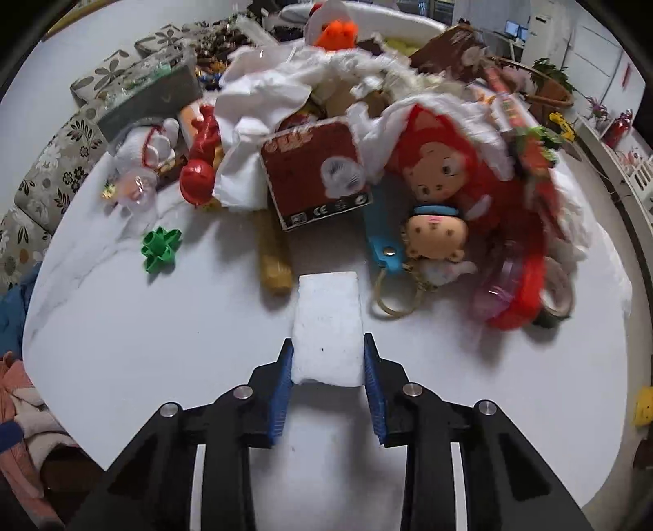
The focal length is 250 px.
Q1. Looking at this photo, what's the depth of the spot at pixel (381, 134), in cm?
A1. 11.1

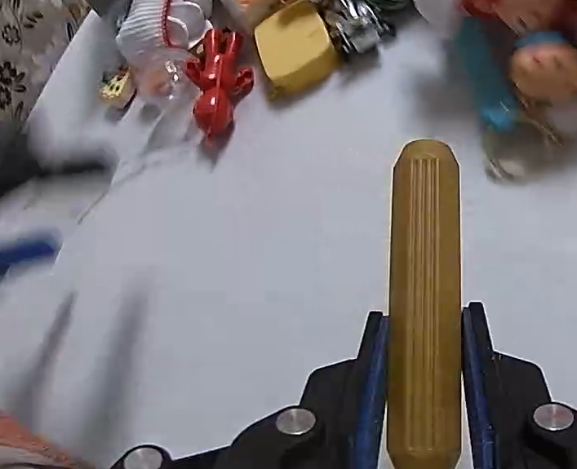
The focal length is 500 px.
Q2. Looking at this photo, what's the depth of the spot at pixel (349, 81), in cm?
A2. 28.4

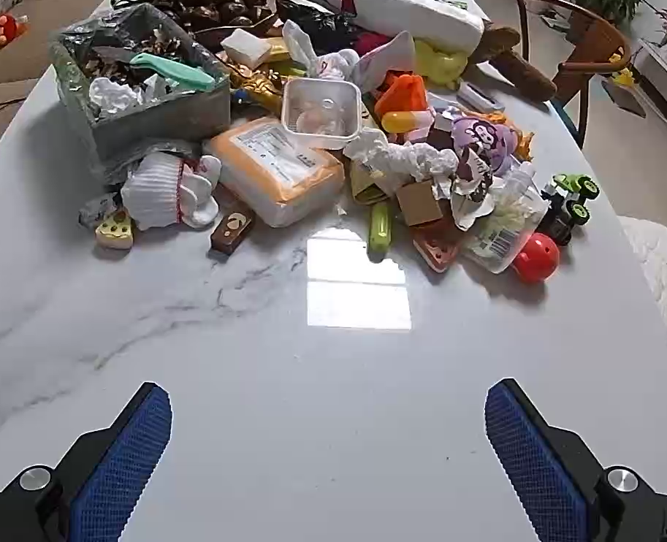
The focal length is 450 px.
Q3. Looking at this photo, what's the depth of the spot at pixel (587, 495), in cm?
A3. 6.9

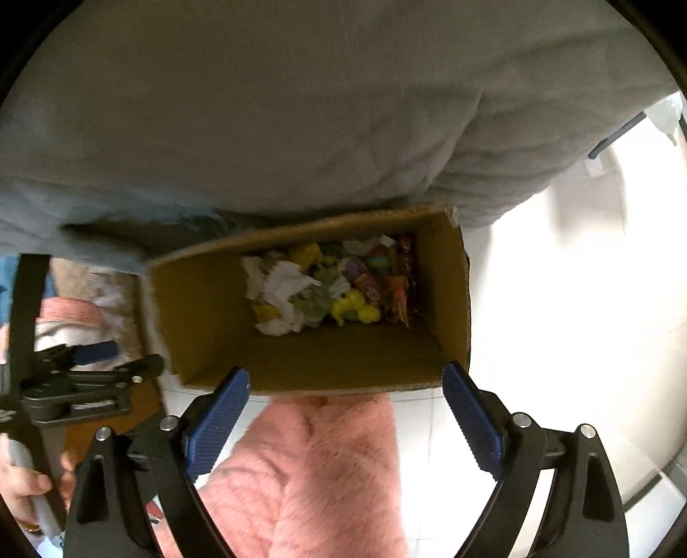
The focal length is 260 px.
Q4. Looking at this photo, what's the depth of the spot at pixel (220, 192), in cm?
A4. 20.6

